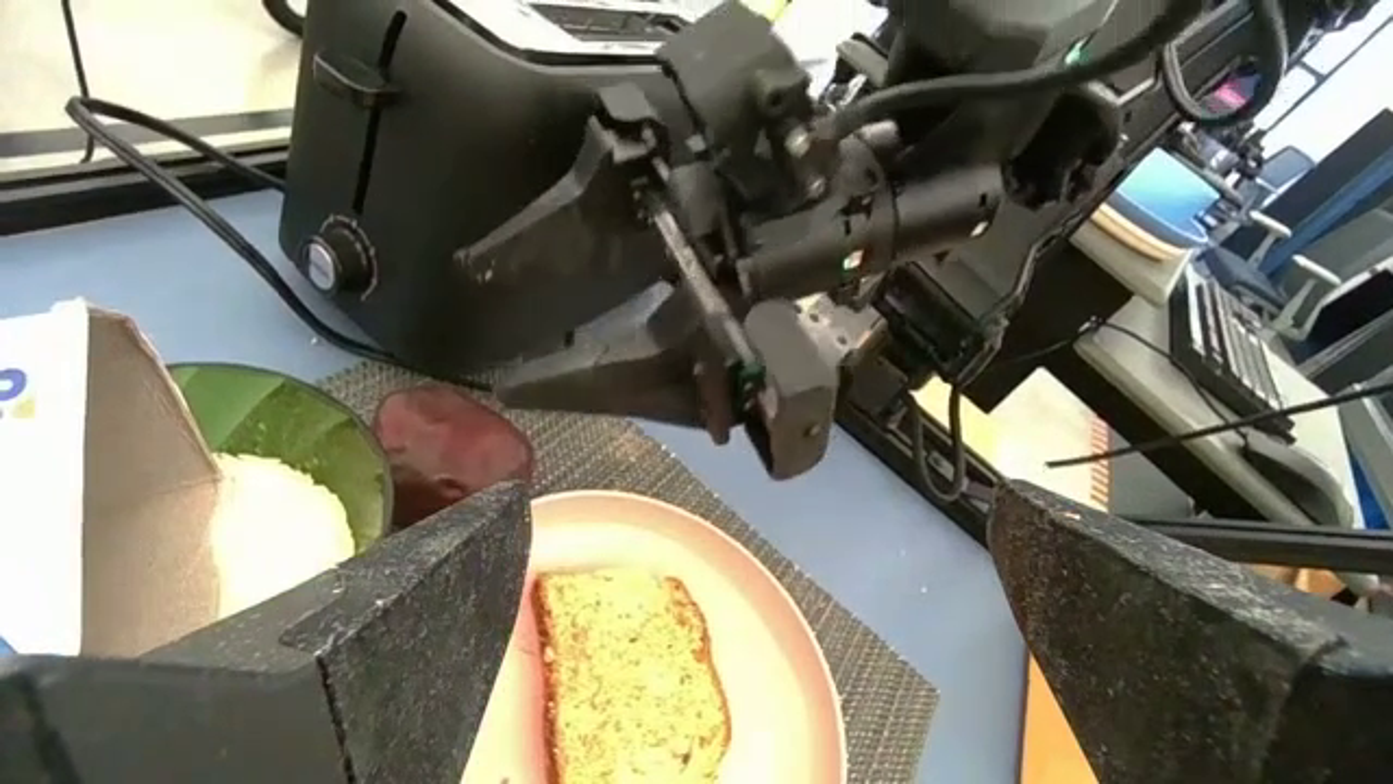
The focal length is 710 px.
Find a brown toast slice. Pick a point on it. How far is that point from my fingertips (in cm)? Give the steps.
Where the fingertips would meet: pixel (767, 521), depth ≈ 11.0 cm
Brown toast slice: pixel (636, 697), depth ≈ 29.9 cm
Ahead = object depth - fingertip depth = 29.9 - 11.0 = 18.9 cm
Right of the fingertips ≈ -3.8 cm
Down from the fingertips ≈ 10.8 cm
Total distance = √(ahead² + right² + down²) = √(18.9² + (-3.8)² + 10.8²) = 22.1 cm
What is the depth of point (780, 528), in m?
0.433
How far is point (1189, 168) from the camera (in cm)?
78.0
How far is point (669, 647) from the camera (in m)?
0.323
